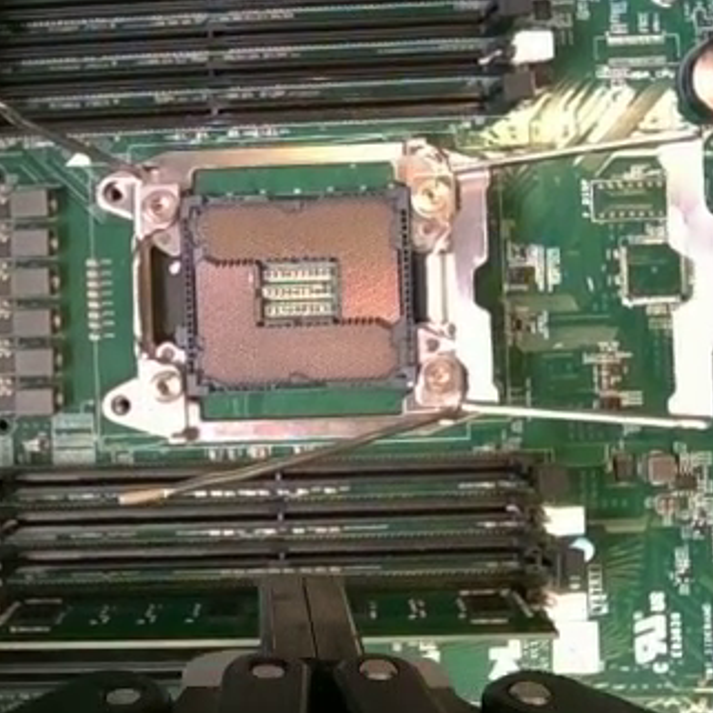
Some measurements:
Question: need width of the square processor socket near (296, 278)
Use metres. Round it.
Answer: Approximately 0.06m

